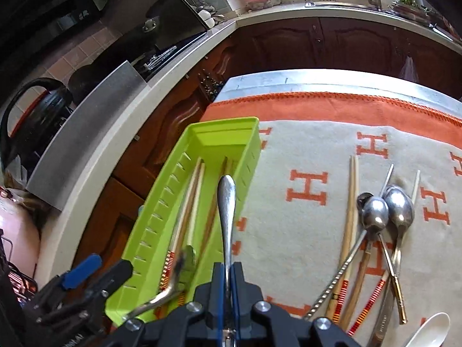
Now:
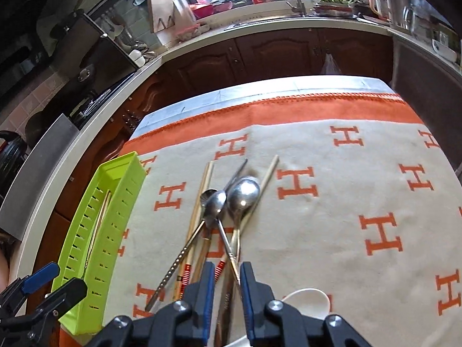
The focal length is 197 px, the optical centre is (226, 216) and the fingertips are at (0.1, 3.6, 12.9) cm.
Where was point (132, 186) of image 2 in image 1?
[251, 160]
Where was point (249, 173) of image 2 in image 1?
[397, 182]
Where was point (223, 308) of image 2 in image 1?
[378, 330]
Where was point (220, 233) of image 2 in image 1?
[380, 247]
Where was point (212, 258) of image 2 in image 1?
[371, 275]
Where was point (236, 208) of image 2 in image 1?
[398, 222]
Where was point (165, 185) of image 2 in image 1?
[297, 170]
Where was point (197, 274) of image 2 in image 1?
[356, 292]
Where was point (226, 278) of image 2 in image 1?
[384, 299]
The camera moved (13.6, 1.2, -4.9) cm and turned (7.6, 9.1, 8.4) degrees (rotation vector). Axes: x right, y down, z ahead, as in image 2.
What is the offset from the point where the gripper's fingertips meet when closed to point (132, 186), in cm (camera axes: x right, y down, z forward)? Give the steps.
In image 1: (251, 160)
Lens distortion: too large to triangulate
Depth ≈ 29.0 cm
Right of the camera ≈ -15.1 cm
Down from the camera ≈ -4.9 cm
Offset = (right, down, depth) − fingertips = (-15.1, -4.9, 29.0) − (0.1, 3.6, 12.9) = (-15.2, -8.5, 16.1) cm
Would the fingertips close on that exact spot? no
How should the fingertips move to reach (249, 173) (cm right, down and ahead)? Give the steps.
In image 1: (397, 182)
Lens distortion: too large to triangulate
Depth ≈ 24.7 cm
Right of the camera ≈ 3.0 cm
Down from the camera ≈ -5.6 cm
Offset = (right, down, depth) − fingertips = (3.0, -5.6, 24.7) − (0.1, 3.6, 12.9) = (2.9, -9.2, 11.8) cm
Would the fingertips close on that exact spot? no
